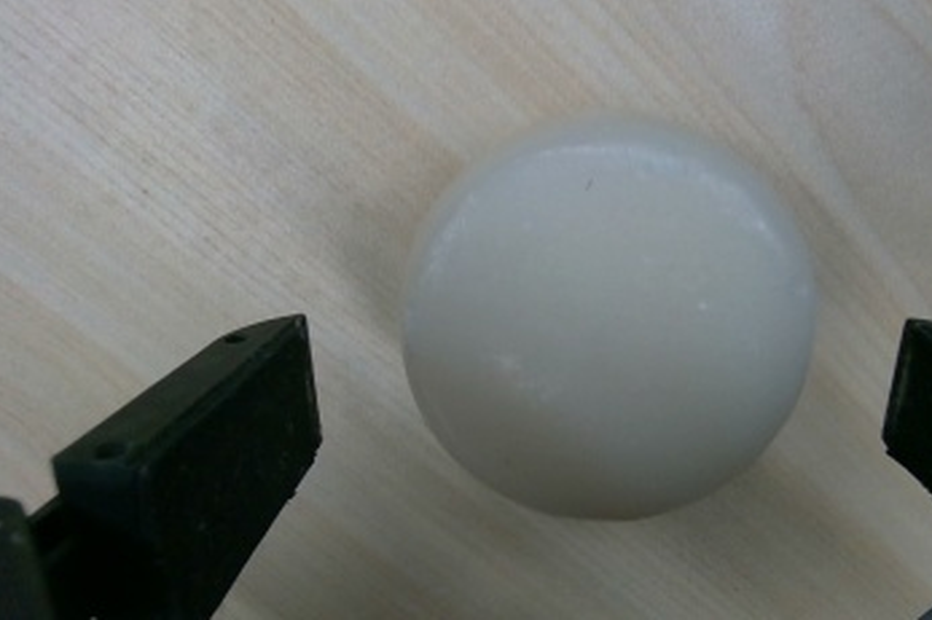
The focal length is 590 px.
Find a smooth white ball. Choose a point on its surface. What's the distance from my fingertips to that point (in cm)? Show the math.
Where the fingertips would meet: pixel (593, 331), depth ≈ 11.2 cm
Smooth white ball: pixel (613, 299), depth ≈ 8.2 cm
Forward = object depth - fingertip depth = 8.2 - 11.2 = -3.0 cm
Right of the fingertips ≈ 0.1 cm
Down from the fingertips ≈ -0.6 cm
Distance = sqrt(forward^2 + right^2 + down^2) = sqrt((-3.0)^2 + 0.1^2 + (-0.6)^2) = 3.1 cm
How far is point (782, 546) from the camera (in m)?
0.136
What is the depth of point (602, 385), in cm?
8.4
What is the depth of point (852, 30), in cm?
10.9
